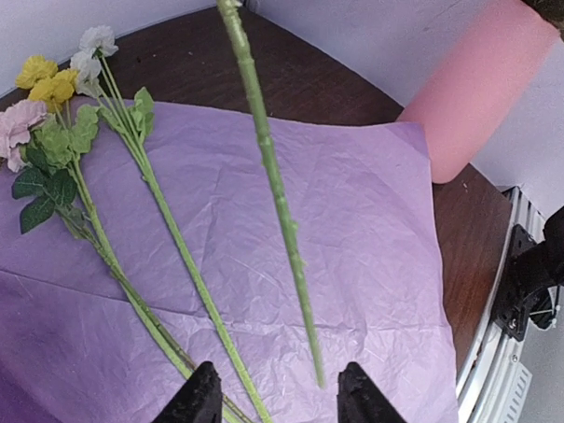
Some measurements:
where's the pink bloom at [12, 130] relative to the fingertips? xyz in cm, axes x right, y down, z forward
[-26.7, -13.7, 13.9]
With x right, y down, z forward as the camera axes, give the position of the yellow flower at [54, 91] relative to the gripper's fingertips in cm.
[-29.2, -21.3, 22.7]
